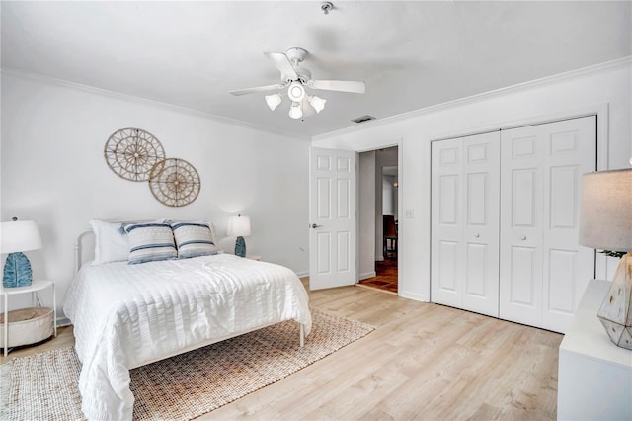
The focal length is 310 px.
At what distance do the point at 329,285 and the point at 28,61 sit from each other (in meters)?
4.06

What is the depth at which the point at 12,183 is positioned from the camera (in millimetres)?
2846

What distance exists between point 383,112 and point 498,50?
5.38 ft

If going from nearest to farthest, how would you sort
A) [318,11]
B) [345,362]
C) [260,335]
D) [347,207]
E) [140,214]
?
[318,11]
[345,362]
[260,335]
[140,214]
[347,207]

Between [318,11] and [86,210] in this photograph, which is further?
[86,210]

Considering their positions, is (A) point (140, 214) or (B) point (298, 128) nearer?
(A) point (140, 214)

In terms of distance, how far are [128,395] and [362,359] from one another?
1.61 m

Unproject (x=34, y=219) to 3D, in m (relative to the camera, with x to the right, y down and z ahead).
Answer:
(-2.72, 0.09, 2.96)

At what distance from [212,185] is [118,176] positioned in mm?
1102

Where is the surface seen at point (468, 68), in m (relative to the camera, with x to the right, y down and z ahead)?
(1.37, -1.27, 2.75)

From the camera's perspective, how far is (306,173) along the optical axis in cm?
544

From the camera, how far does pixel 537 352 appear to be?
254 centimetres

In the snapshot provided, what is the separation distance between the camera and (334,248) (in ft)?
15.1

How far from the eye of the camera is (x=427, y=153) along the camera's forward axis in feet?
12.6

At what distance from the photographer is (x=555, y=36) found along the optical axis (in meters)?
2.21

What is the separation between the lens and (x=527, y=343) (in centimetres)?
272

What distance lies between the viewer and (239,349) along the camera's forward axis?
2627 millimetres

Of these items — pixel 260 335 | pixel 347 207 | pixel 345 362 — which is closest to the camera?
pixel 345 362

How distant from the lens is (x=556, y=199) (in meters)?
2.93

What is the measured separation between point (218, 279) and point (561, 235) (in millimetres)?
3129

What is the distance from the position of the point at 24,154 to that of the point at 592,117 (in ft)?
17.2

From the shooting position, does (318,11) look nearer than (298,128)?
Yes

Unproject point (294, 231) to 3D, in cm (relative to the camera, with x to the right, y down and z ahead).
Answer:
(-36, 36, 523)
